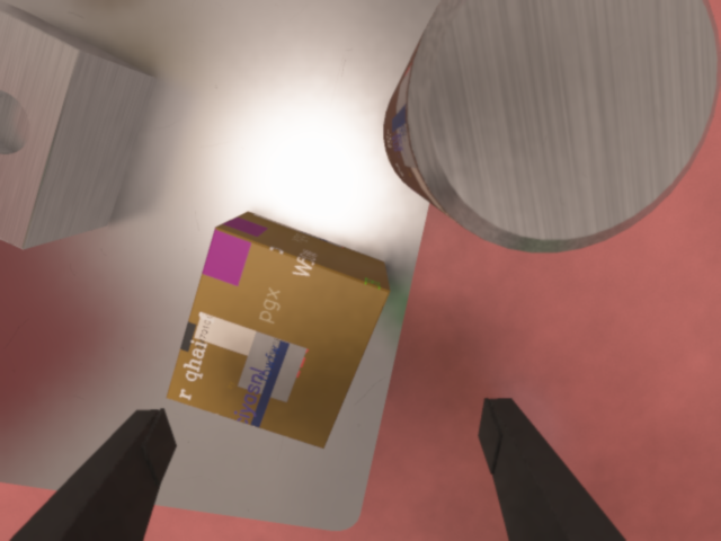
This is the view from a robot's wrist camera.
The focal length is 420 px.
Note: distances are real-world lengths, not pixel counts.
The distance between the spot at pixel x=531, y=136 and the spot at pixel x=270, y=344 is 13.2 centimetres.
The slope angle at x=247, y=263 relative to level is 0 deg.
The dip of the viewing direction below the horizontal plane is 74 deg.
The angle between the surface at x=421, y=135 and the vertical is 45 deg.
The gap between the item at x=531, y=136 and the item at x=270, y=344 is 3.9 centimetres.
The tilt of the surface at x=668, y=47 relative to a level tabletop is 0 deg.
